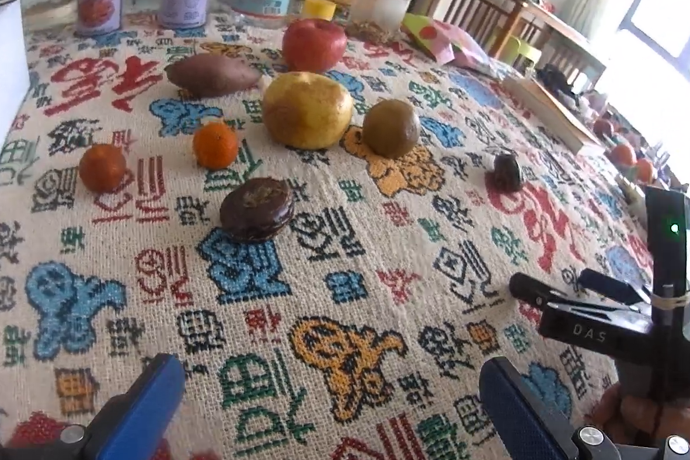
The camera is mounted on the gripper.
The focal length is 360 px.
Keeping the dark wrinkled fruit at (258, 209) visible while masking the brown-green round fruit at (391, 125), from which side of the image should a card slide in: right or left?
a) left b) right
b
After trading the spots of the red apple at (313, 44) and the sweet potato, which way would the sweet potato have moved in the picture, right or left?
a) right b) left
a
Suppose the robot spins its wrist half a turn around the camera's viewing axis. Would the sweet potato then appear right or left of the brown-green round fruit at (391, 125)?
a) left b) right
b
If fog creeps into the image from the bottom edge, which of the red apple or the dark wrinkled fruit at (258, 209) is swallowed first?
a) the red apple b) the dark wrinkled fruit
b
